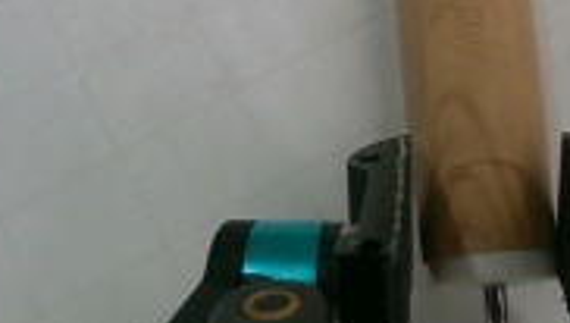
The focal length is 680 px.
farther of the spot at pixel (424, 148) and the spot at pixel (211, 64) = The spot at pixel (211, 64).
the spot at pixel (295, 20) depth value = 5.2 in.
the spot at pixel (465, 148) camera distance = 3.6 in.
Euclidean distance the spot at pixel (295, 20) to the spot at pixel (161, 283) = 2.1 in.
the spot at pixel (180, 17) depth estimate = 5.3 in.
